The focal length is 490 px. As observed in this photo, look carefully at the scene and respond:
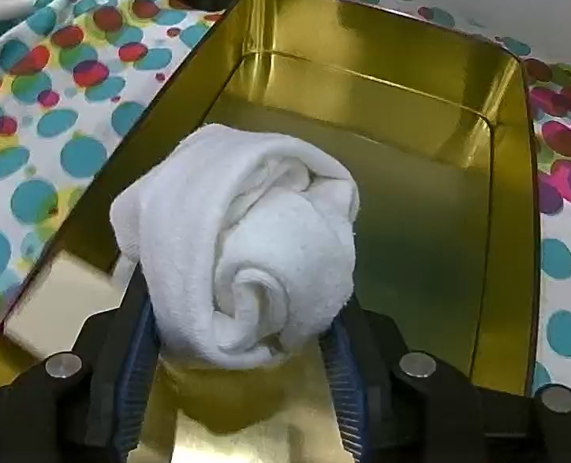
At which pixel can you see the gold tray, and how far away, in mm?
(510, 183), 203 mm

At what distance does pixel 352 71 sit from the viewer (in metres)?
0.266

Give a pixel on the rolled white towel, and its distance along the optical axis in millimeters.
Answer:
(250, 253), 88 millimeters

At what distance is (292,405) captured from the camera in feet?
0.574

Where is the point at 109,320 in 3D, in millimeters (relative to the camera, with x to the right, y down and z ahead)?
(-35, 19, 92)

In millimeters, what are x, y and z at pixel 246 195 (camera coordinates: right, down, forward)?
(-8, -7, 96)

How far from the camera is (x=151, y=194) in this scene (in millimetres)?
101

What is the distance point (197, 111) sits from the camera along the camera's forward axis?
0.746 ft

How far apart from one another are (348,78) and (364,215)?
91 millimetres

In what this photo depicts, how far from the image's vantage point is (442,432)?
6.8cm

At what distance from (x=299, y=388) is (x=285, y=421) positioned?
14 millimetres

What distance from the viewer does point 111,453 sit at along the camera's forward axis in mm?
67

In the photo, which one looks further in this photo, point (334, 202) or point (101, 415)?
point (334, 202)

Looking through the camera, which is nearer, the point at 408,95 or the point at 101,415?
the point at 101,415

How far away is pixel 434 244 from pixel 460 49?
104 millimetres

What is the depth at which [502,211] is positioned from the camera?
20.8cm

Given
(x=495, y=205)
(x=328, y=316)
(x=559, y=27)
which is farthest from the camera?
(x=559, y=27)

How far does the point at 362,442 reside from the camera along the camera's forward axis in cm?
7.4

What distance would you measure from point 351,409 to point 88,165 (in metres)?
0.188
